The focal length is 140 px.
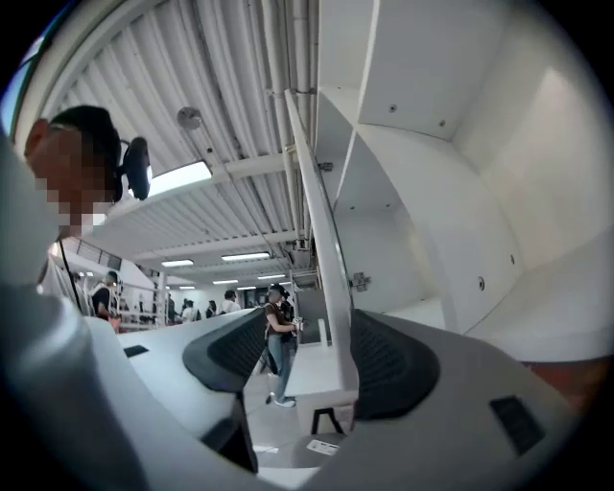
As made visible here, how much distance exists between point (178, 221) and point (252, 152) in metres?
2.155

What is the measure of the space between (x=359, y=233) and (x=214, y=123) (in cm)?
167.6

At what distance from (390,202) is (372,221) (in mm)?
83

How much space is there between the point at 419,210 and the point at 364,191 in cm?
25.2

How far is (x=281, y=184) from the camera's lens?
6.699 feet

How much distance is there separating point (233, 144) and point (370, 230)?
1.696 meters

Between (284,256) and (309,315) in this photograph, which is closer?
(309,315)

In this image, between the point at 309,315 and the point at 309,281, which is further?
the point at 309,281

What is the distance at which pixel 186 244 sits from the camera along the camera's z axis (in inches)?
124.25

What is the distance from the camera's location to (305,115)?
0.856 metres

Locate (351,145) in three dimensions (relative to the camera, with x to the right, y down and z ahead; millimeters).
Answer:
(83, -185, 237)

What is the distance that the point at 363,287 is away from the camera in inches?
14.28

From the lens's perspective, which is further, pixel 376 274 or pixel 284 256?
pixel 284 256

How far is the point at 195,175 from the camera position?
115.0 cm

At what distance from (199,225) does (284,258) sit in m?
2.259

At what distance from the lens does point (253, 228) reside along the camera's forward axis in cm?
307.5

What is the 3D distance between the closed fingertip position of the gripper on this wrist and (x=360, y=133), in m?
0.241

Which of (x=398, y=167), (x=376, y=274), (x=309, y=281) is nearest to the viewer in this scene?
(x=398, y=167)

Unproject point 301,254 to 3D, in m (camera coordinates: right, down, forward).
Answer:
(-0.162, 0.309, 3.827)

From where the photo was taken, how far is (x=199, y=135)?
107.7cm

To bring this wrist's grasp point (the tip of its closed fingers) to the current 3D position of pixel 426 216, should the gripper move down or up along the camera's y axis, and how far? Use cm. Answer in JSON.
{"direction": "up", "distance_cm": 8.0}

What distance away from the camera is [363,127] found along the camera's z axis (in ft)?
0.598

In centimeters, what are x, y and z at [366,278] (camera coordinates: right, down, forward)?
(16.0, 9.7, 37.0)

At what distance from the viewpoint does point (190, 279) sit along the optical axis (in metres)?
3.932

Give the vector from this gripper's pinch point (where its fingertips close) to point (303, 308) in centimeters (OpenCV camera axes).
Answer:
(-6.1, 101.6, 213.8)

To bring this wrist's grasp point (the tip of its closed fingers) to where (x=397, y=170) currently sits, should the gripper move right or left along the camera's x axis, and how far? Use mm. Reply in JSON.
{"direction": "right", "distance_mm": 114}

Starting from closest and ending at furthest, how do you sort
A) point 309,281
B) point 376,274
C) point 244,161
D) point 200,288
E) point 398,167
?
point 398,167 < point 376,274 < point 244,161 < point 309,281 < point 200,288
